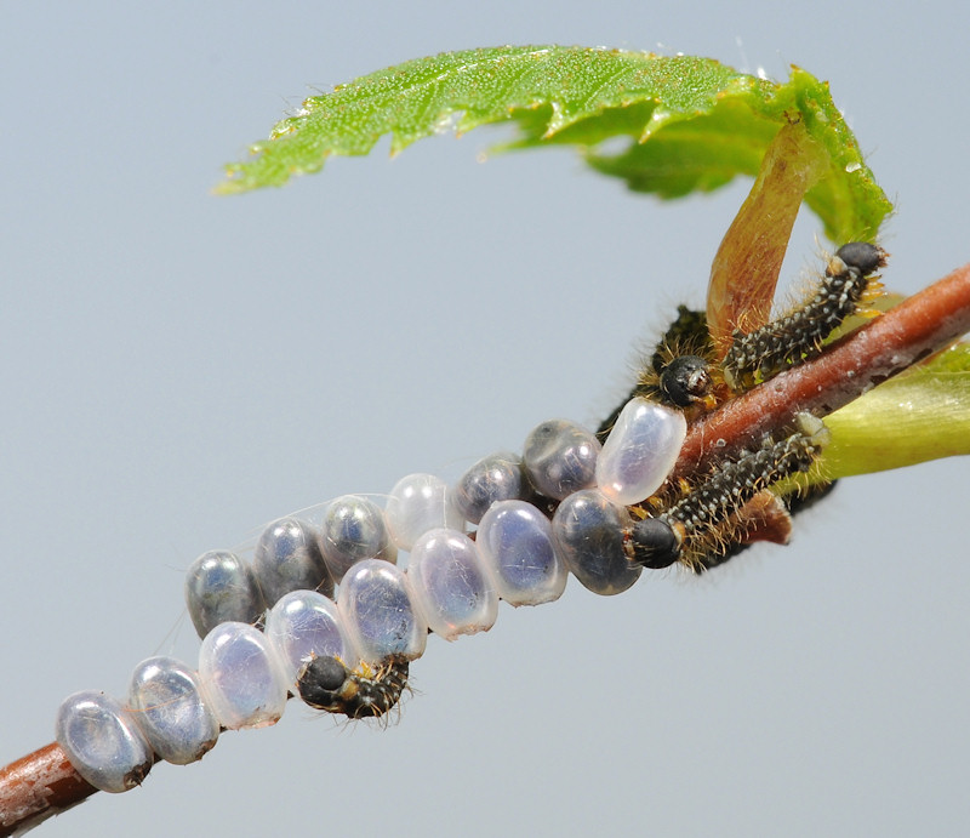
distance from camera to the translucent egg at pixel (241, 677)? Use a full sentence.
The distance between the lens and the translucent egg at pixel (241, 677) is 3 cm.
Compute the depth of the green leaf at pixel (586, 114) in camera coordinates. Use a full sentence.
The range from the camera to the green leaf at pixel (586, 114) is 3 cm.
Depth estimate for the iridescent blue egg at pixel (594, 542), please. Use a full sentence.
From the lens, the iridescent blue egg at pixel (594, 542) is about 3 cm away.
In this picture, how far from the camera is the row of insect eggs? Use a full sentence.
The range from the camera to the row of insect eggs is 3 cm.
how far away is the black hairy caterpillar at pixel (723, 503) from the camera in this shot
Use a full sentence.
The estimated depth of the black hairy caterpillar at pixel (723, 503) from the camera is 3 cm.
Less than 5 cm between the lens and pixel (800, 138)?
Yes.
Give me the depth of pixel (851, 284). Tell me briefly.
The distance from the camera to pixel (851, 284) is 3 cm.
